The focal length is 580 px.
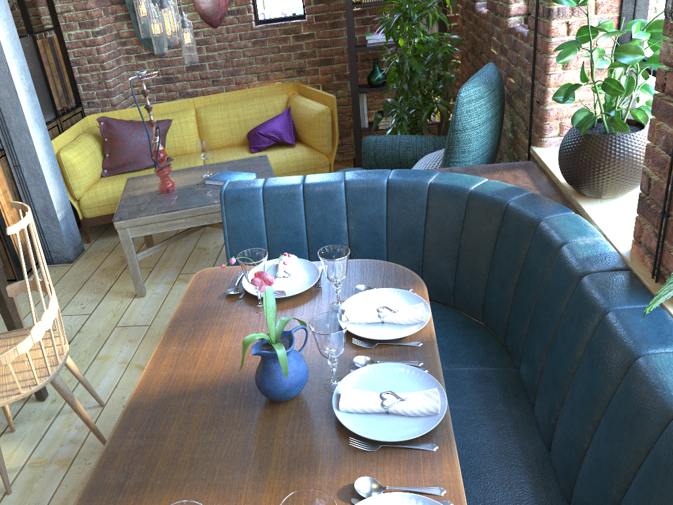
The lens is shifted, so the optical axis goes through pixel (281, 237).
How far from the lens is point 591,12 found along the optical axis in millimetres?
2143

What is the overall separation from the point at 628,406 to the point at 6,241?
3.43 meters

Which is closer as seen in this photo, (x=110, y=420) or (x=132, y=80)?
(x=110, y=420)

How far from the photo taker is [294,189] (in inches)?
93.6

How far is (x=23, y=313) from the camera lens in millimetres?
3392

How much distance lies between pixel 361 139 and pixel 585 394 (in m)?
3.32

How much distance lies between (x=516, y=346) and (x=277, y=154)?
8.69 feet

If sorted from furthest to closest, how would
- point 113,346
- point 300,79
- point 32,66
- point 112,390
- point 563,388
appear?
point 300,79 > point 32,66 > point 113,346 > point 112,390 > point 563,388

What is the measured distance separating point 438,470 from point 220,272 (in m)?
1.13

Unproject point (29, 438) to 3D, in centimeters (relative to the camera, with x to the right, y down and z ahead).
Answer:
(-106, 84, 243)

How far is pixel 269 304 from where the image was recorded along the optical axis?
1422mm

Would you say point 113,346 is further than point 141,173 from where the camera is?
No

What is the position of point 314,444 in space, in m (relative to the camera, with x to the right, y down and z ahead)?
(0.08, 0.47, 1.31)

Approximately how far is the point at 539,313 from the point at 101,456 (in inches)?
50.2

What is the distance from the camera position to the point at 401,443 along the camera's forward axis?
50.5 inches

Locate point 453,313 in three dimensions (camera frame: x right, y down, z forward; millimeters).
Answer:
(656, 292, 2210)

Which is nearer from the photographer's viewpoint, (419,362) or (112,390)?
(419,362)

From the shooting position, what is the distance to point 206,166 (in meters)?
3.80

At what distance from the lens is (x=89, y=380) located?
2.73 metres

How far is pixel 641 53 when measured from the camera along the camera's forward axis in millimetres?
1596

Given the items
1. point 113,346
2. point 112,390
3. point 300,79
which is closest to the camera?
point 112,390

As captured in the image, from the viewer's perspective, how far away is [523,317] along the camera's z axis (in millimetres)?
1843

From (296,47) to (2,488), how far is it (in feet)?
11.9
